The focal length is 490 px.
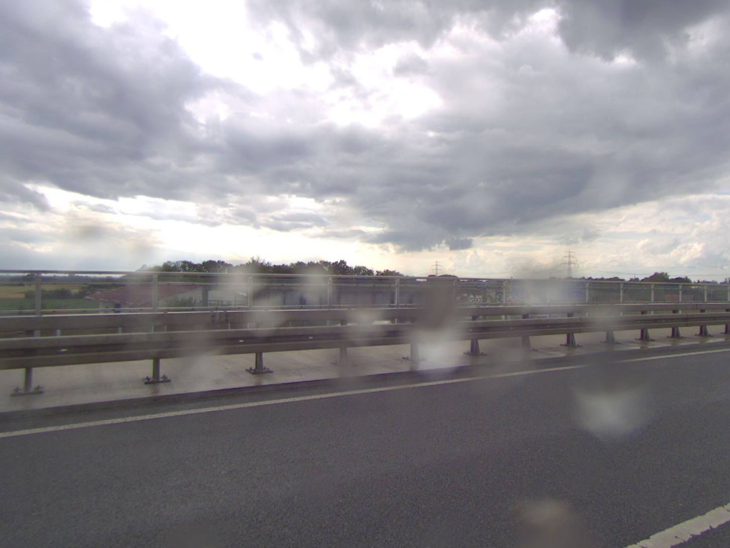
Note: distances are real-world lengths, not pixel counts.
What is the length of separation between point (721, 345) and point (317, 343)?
9.00 meters

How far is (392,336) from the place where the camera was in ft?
25.0

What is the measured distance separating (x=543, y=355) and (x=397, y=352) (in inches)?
103

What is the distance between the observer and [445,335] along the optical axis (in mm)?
8177

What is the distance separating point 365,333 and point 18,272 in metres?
5.73

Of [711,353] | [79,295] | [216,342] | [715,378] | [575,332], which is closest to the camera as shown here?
[216,342]

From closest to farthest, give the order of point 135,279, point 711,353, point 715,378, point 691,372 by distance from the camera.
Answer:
1. point 715,378
2. point 691,372
3. point 135,279
4. point 711,353

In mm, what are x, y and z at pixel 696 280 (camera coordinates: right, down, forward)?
(12858, 227, 19170)

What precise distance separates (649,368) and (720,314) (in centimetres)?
697

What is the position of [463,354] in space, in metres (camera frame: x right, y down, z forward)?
(1.69, 1.31, 8.43)

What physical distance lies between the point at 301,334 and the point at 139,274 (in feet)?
13.1

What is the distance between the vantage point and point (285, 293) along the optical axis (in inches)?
1914

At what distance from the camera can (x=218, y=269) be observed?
974cm

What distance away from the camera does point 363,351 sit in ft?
26.5

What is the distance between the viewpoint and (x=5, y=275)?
7.99m

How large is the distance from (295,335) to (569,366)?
4.37m

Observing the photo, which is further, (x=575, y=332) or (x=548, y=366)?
(x=575, y=332)

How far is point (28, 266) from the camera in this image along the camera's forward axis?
26.8ft

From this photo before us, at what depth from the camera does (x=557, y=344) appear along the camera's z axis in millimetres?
9597

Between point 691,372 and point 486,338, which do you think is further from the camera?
point 486,338

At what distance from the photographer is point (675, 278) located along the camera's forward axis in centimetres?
1845

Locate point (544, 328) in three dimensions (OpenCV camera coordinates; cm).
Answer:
(343, 98, 944)

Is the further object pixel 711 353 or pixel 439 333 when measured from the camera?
pixel 711 353
